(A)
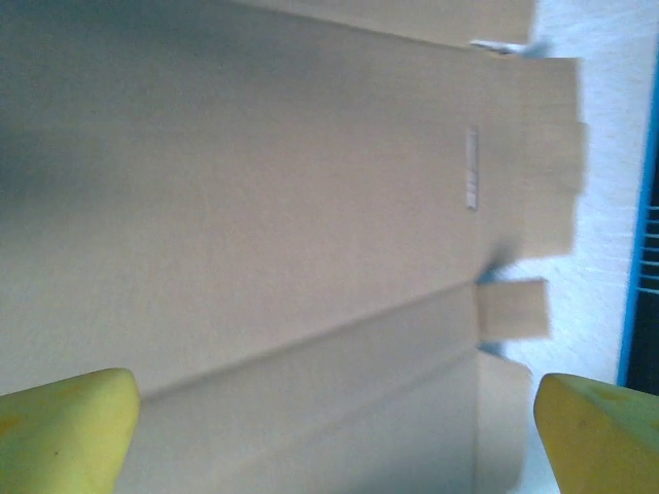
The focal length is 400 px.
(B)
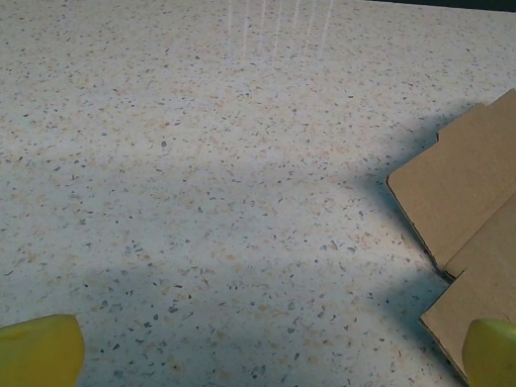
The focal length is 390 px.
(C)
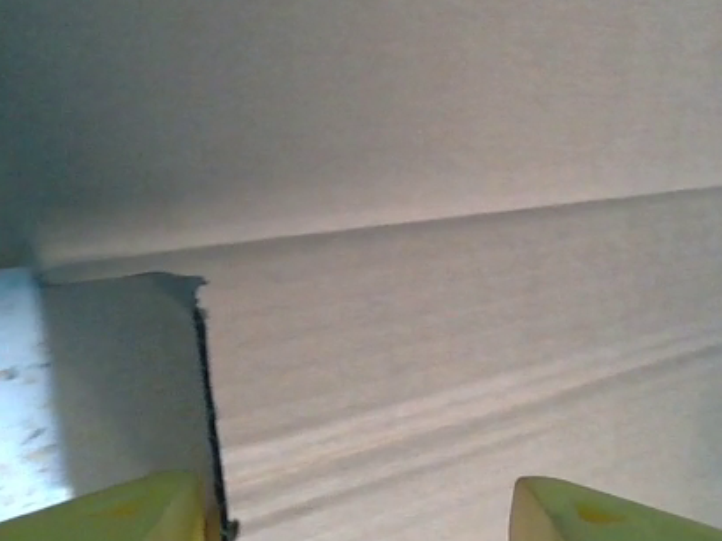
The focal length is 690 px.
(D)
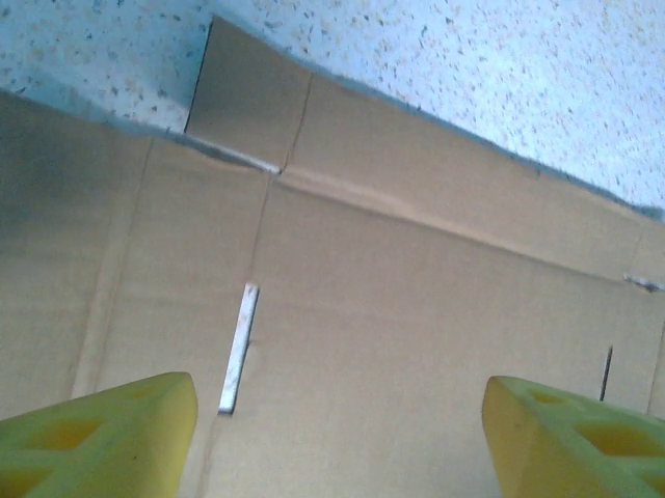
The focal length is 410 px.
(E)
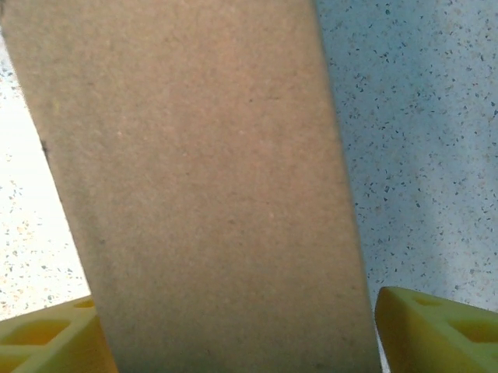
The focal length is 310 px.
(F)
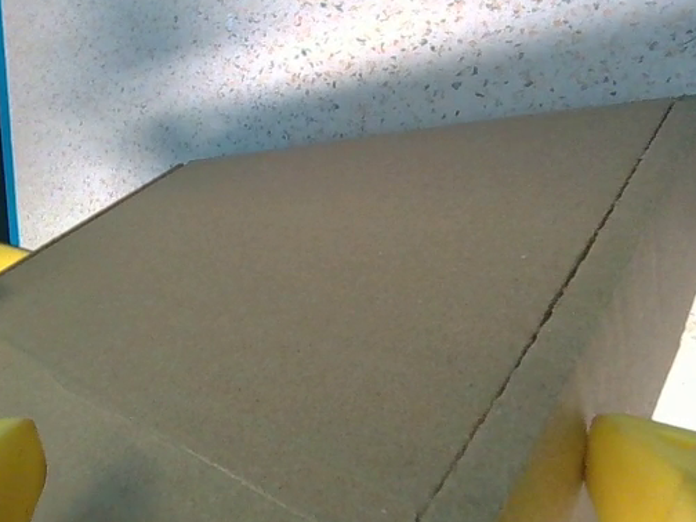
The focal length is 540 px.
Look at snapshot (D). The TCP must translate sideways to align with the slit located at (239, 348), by 0.044 meters left.
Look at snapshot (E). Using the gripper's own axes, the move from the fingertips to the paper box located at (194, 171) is 0.011 meters left, 0.052 meters up and 0.019 meters back.
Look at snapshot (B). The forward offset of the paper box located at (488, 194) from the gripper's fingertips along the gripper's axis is 0.146 meters.
